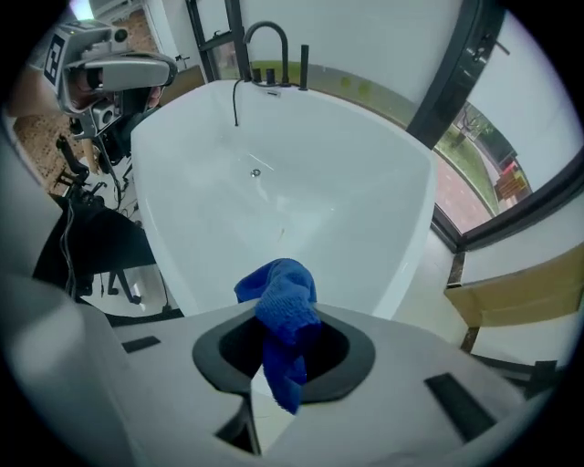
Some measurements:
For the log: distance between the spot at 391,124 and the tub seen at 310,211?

Around 48.6 cm.

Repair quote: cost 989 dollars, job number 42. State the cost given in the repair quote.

989 dollars

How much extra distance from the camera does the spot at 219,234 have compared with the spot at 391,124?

That's about 33.1 cm.

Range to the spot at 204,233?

It's 65.2 cm away.

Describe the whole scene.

A wide-angle view looks down into a white bathtub with a dark faucet at its far end, while a blue cloth is held in the gripper in the foreground. Dark-framed windows on the right show grass and paving outside. Grey and black mechanical equipment stands on the left.

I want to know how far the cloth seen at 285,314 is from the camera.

7.6 cm or so.

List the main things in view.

Bathtub, blue cloth, black faucet, gripper, windows, robotic equipment

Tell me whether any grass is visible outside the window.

Yes, there is grass outside.

